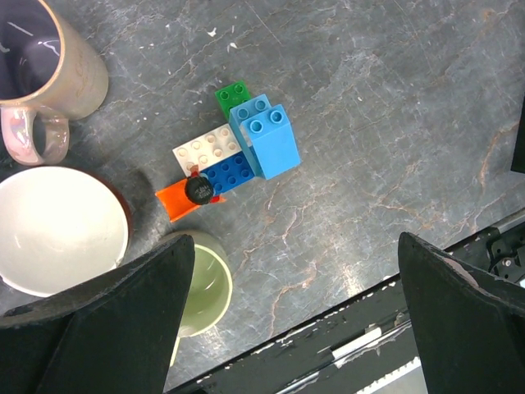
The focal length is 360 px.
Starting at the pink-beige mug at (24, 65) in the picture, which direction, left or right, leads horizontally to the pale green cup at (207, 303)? right
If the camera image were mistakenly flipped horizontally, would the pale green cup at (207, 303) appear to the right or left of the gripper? right
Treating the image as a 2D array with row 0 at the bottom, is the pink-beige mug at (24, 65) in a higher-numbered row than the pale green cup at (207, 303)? yes
